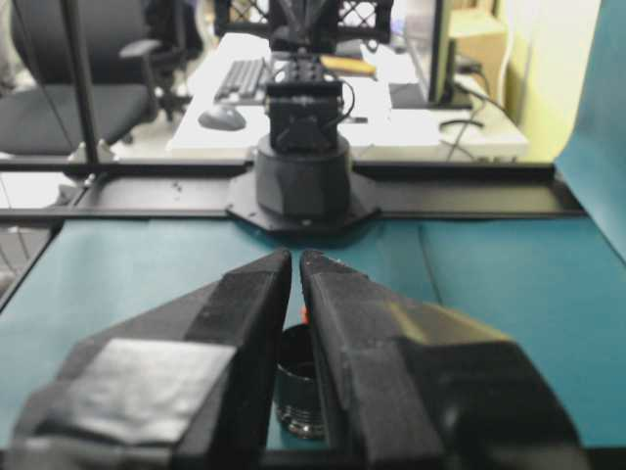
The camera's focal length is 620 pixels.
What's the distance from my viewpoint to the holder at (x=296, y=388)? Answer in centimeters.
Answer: Maybe 42.1 centimeters.
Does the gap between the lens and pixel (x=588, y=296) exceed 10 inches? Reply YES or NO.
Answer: YES
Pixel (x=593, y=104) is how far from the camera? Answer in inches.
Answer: About 30.5 inches.
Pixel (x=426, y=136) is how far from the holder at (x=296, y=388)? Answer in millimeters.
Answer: Close to 807 millimeters.
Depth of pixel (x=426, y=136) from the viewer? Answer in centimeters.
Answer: 113.2 centimeters or so.
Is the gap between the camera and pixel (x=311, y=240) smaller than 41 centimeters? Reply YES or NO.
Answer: NO
